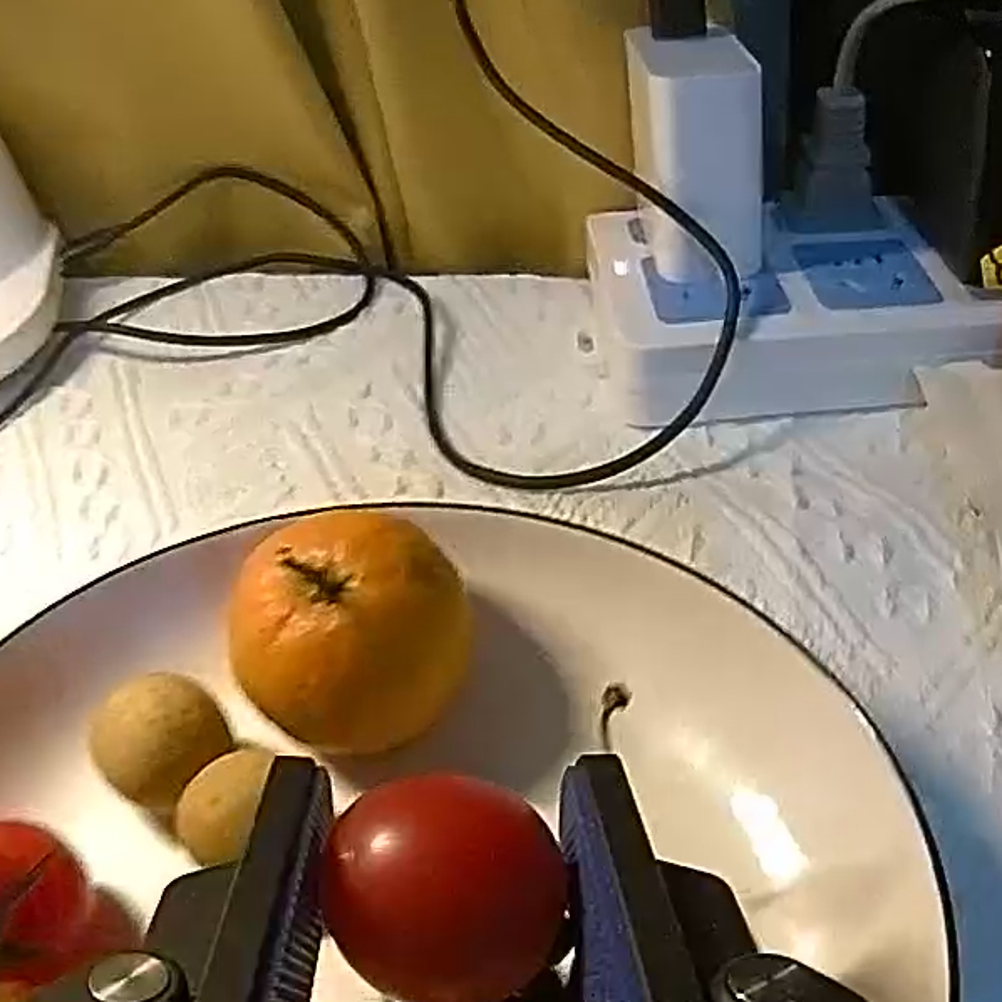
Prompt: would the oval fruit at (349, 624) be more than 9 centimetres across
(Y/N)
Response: N

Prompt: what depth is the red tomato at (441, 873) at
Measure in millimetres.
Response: around 101 millimetres

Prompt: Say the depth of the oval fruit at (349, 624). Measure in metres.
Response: around 0.162 metres

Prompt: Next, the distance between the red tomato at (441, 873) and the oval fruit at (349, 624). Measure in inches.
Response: around 2.6 inches

